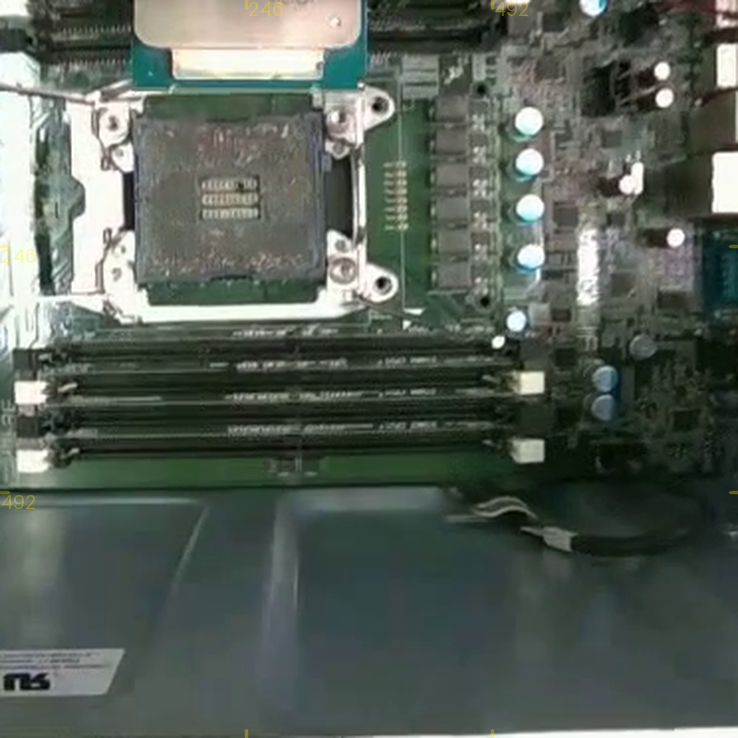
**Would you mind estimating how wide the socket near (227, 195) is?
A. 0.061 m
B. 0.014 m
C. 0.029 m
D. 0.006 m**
A. 0.061 m

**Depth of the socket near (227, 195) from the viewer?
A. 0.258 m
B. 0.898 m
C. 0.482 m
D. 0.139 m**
A. 0.258 m

